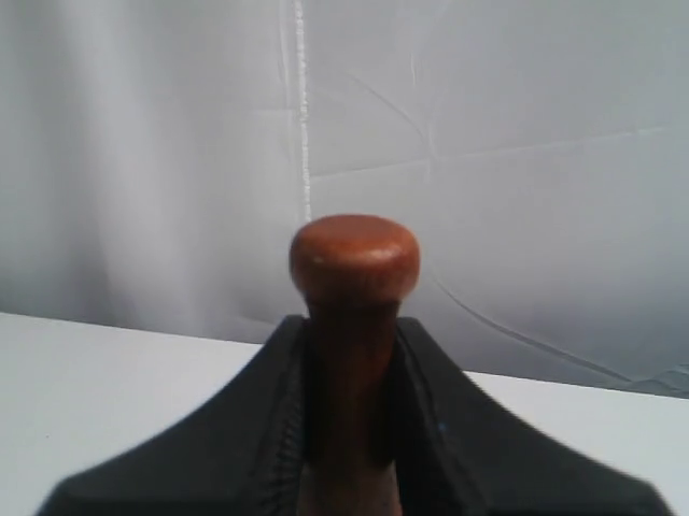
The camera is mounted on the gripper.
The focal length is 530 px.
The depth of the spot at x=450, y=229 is 50.6 cm.
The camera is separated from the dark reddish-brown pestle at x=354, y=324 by 9.9 cm.
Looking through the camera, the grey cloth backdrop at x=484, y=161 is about 47.3 cm away.
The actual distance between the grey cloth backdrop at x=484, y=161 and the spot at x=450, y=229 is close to 7.2 cm.
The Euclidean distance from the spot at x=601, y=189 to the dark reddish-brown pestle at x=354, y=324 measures 41.1 cm.
